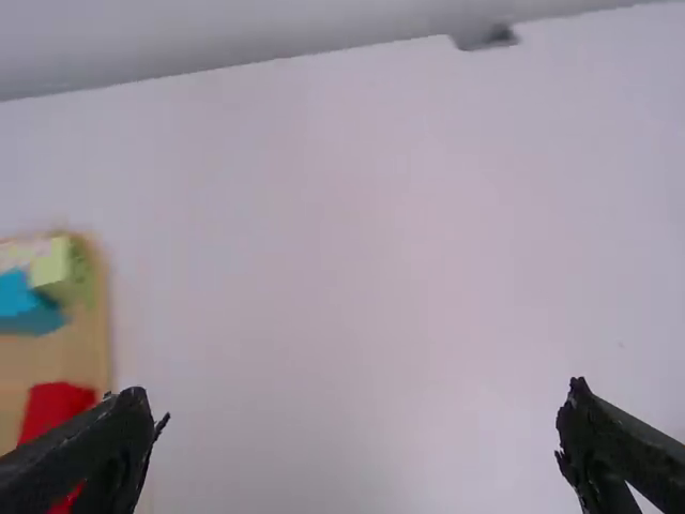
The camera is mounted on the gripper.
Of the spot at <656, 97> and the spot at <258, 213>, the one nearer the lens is the spot at <258, 213>.
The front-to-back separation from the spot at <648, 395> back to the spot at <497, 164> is 8.1 centimetres.
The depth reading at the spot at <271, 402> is 25.1 centimetres.
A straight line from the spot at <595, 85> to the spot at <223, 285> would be 38.3 centimetres long.
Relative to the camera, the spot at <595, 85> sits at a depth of 39.2 centimetres.
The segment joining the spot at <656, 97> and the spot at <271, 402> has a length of 43.2 centimetres.
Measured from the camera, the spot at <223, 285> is 28.4 centimetres away.
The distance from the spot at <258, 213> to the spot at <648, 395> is 28.8 centimetres.
